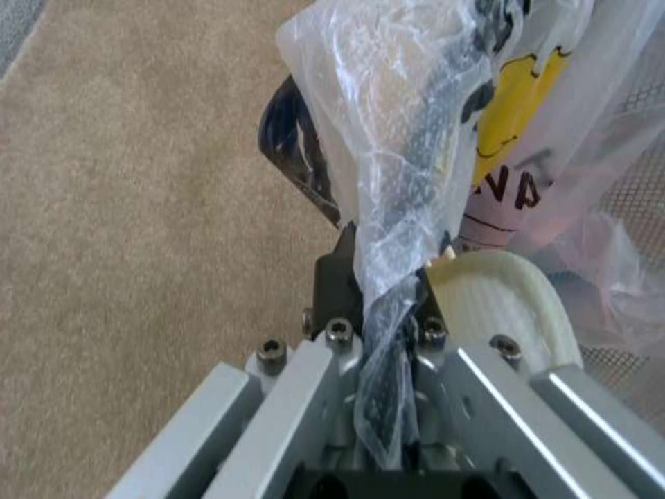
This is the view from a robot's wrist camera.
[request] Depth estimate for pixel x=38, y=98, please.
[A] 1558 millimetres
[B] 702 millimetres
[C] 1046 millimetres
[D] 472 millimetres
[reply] D
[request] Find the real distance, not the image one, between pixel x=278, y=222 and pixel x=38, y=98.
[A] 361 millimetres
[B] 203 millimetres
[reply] A
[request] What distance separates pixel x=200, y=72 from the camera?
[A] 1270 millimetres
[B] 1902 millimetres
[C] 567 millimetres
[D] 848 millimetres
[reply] C
